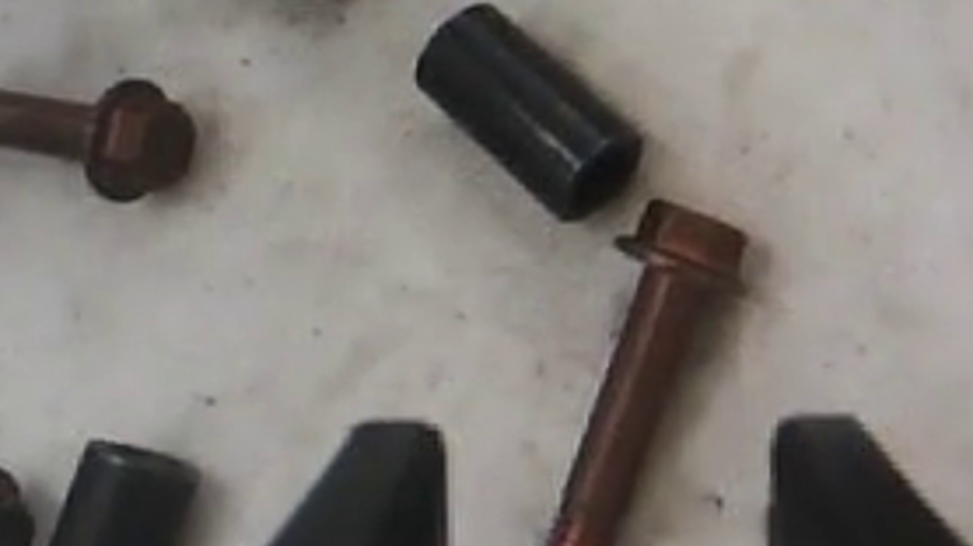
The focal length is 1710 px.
To pick up the sleeve, how wide is it across?
1. 29 millimetres 2. 17 millimetres
2
Need to know how long the sleeve is before moving on.
1. 17 millimetres 2. 25 millimetres 3. 37 millimetres
3
